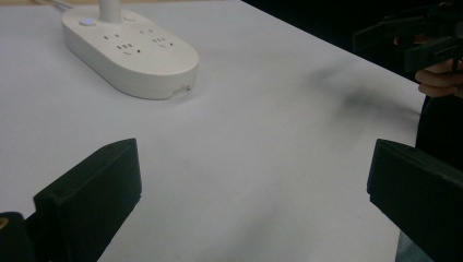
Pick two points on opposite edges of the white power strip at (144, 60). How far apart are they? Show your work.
Actual size ≈ 16.9 cm
Edge pixels: (66, 12), (188, 88)
Size in pixels = √((188 - 66)² + (88 - 12)²) = 144 px
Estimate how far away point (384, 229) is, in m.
0.20
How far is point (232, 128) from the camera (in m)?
0.24
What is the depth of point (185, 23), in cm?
41.4
